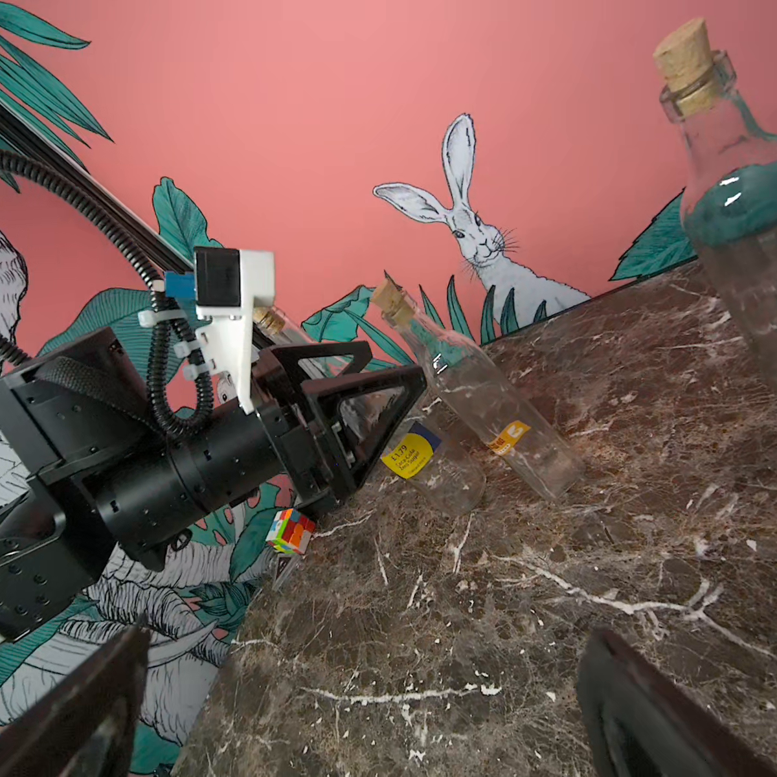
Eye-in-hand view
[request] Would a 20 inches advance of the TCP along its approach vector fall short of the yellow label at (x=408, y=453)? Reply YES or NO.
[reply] NO
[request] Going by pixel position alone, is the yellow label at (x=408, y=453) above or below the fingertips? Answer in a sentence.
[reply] In the photo, the yellow label at (x=408, y=453) is above the fingertips.
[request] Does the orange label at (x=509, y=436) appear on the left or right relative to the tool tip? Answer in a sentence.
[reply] Relative to the gripper, the orange label at (x=509, y=436) is on the right.
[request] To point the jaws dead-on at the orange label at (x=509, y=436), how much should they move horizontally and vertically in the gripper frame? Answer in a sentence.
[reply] The in-plane displacement from the gripper axis to the orange label at (x=509, y=436) amounts to 5.4 inches right and 4.8 inches down.
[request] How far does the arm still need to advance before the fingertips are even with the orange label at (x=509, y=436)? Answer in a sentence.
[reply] The along-axis distance from the fingertips to the orange label at (x=509, y=436) works out to 11.2 inches.
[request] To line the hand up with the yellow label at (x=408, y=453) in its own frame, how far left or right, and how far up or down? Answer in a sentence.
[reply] To center the yellow label at (x=408, y=453) on the tool axis, the gripper moves 2.0 inches right and 6.9 inches down.
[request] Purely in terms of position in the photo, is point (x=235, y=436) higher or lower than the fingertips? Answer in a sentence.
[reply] In the photo, point (x=235, y=436) appears higher than the fingertips.
